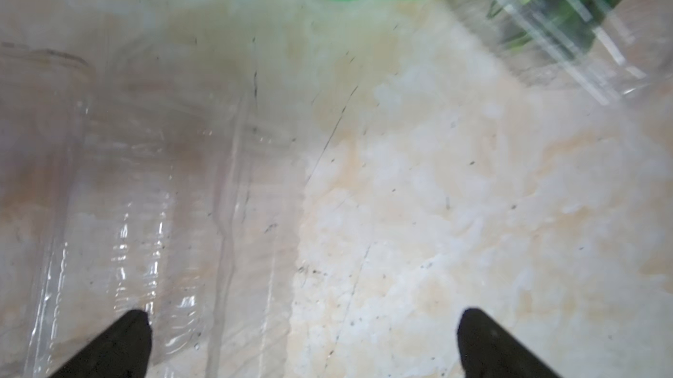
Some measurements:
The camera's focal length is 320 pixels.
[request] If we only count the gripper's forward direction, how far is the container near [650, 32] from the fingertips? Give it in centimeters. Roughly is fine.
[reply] 20
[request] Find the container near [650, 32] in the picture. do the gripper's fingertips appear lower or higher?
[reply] lower
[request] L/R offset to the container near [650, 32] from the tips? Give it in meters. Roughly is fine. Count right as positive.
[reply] 0.28
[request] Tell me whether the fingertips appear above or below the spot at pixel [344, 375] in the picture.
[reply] above
